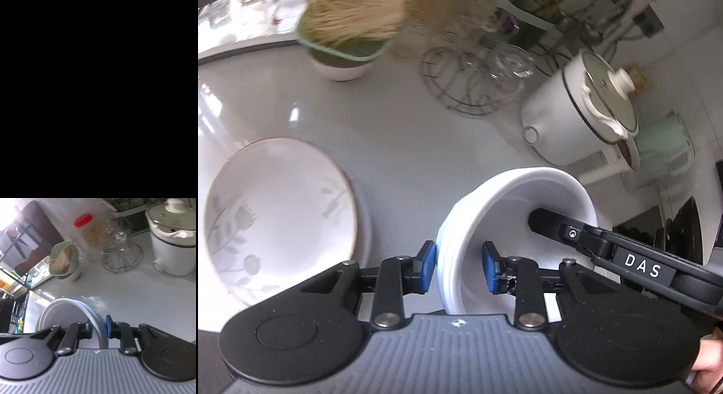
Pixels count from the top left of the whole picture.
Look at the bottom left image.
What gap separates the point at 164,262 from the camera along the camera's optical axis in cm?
28.2

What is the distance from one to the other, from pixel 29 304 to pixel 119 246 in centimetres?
58.2

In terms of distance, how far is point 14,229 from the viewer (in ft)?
1.03

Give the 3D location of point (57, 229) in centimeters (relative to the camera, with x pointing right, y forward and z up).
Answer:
(-20.8, 47.6, 34.3)

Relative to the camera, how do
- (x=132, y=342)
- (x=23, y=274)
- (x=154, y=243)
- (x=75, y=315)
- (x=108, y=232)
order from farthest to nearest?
(x=23, y=274) > (x=108, y=232) > (x=154, y=243) > (x=75, y=315) > (x=132, y=342)

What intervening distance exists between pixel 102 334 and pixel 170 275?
0.32 m

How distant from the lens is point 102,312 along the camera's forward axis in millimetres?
363

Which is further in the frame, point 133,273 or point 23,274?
point 23,274

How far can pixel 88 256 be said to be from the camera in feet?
1.54

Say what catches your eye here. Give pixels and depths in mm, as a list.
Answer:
- red-capped jar (84, 226): 410 mm
- white bowls (69, 309): 172 mm

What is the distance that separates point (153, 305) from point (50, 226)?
538mm

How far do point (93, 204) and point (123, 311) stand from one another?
47.7 centimetres

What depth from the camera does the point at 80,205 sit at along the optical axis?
1.272ft

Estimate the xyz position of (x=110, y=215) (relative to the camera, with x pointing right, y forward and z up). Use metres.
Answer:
(0.052, 0.387, 0.342)

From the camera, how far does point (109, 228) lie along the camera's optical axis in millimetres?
348

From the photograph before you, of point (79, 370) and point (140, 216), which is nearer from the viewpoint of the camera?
point (79, 370)

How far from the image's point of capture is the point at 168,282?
0.30 metres

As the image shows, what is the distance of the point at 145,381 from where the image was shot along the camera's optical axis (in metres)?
0.03
